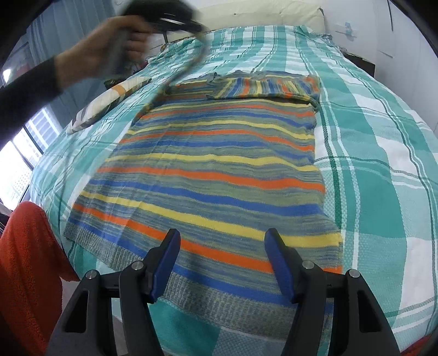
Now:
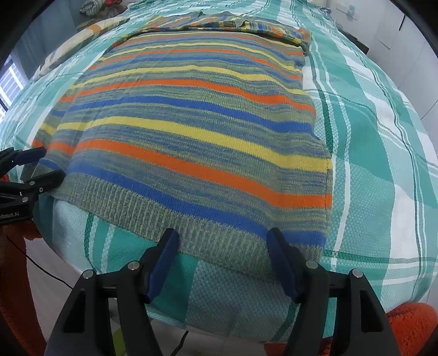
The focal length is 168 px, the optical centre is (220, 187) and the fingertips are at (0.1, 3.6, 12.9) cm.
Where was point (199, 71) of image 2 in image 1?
[218, 162]
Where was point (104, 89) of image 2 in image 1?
[137, 170]
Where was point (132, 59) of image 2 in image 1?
[158, 139]
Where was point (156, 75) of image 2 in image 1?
[181, 165]
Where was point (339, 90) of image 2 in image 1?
[350, 148]
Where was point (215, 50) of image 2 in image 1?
[231, 132]
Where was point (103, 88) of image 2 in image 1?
[136, 169]
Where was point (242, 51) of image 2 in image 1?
[255, 130]
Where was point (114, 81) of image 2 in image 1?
[144, 163]
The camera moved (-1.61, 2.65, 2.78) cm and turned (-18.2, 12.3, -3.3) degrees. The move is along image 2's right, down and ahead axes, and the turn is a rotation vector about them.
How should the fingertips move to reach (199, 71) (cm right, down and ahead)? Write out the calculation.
Same point in image 1: (218, 162)
Lens distortion: too large to triangulate
Depth ≈ 13.7 cm
Right of the camera ≈ -2.1 cm
Down from the camera ≈ -11.5 cm
Offset = (right, down, depth) - fingertips = (-2.1, -11.5, 13.7) - (0.1, 3.6, 12.9) = (-2.2, -15.1, 0.8) cm
Would closing now pinch that exact spot? no
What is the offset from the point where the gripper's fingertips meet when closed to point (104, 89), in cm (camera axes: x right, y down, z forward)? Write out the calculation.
Same point in image 1: (137, 170)
Lens distortion: too large to triangulate
Depth ≈ 13.7 cm
Right of the camera ≈ -13.6 cm
Down from the camera ≈ -11.6 cm
Offset = (right, down, depth) - fingertips = (-13.6, -11.6, 13.7) - (0.1, 3.6, 12.9) = (-13.7, -15.2, 0.8) cm
Would closing now pinch that exact spot? no
